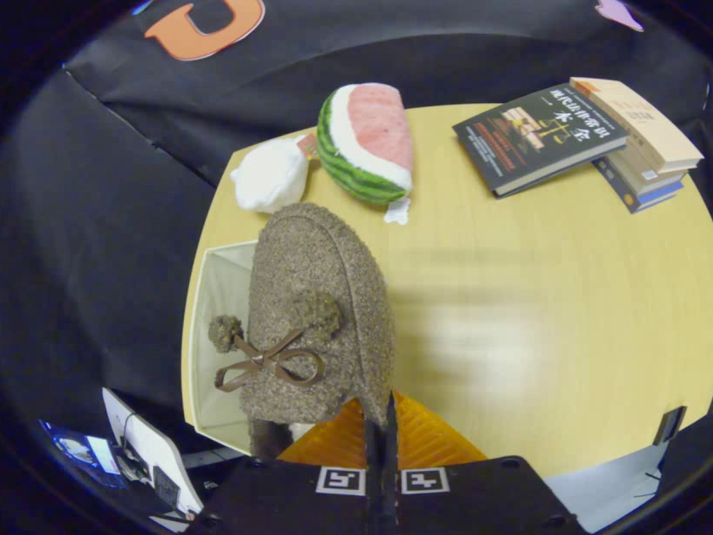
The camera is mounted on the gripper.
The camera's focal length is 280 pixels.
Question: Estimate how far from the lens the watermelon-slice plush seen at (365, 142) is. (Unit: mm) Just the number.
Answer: 362

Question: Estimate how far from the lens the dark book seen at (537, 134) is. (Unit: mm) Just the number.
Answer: 316

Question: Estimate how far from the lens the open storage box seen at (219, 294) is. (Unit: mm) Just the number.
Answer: 332

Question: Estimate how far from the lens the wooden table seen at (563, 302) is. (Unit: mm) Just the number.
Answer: 298

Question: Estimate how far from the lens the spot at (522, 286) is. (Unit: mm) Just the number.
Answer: 330

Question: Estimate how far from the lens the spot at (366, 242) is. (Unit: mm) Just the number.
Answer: 439

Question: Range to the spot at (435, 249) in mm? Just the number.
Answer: 396

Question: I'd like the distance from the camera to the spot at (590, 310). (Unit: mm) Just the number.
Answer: 277

